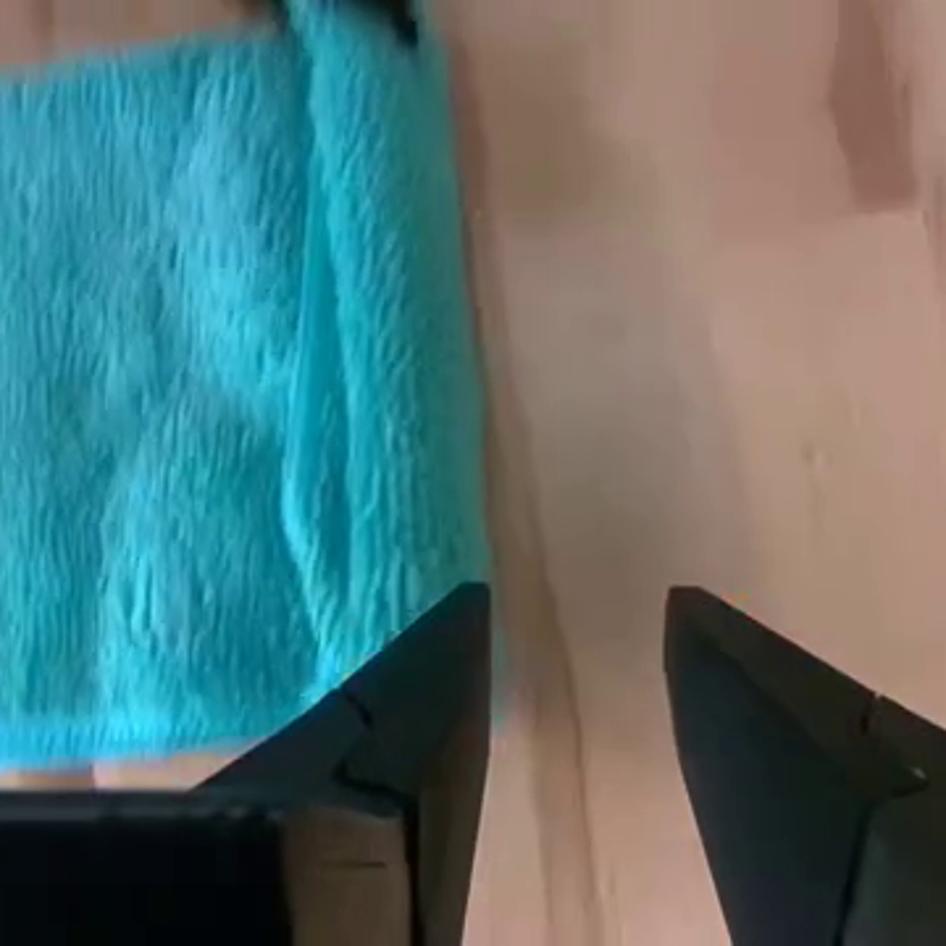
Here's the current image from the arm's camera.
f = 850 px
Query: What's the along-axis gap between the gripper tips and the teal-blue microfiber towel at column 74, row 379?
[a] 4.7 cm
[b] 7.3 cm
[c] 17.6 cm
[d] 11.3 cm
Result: [b] 7.3 cm
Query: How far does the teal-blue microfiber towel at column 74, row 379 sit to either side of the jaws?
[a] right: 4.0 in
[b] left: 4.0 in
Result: [b] left: 4.0 in
